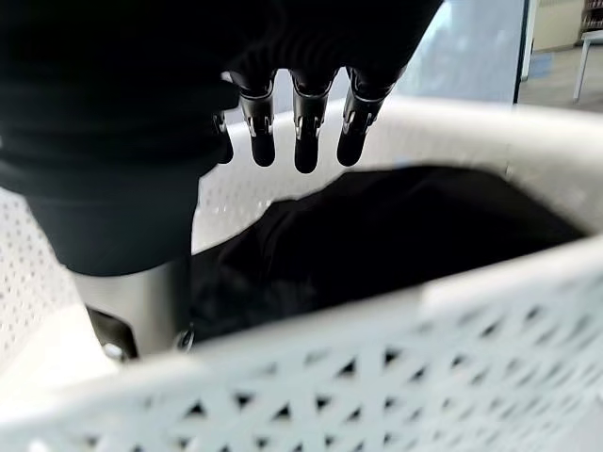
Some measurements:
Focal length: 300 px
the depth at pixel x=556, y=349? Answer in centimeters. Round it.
10
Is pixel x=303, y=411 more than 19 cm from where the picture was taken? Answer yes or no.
No.
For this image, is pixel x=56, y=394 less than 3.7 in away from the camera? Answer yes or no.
Yes.
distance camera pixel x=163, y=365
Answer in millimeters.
67
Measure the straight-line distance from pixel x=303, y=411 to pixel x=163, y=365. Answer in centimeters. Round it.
4
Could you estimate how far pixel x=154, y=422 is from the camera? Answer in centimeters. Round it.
7
